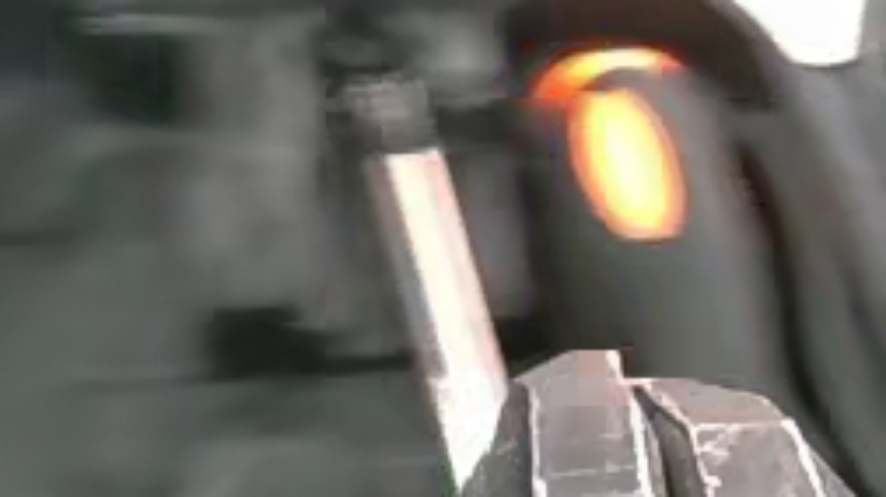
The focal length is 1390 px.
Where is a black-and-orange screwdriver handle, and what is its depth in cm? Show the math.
Location: (646, 211)
Endpoints: (551, 254), (757, 214)
Apparent size = √((757 - 551)² + (254 - 214)²) = 210 px
Real size ≈ 2.8 cm
Depth = focal length × real size / apparent size = 1390 × 2.8 / 210 = 18.5 cm
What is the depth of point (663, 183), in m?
0.184
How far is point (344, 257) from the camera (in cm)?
18.6
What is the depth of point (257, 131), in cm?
19.0
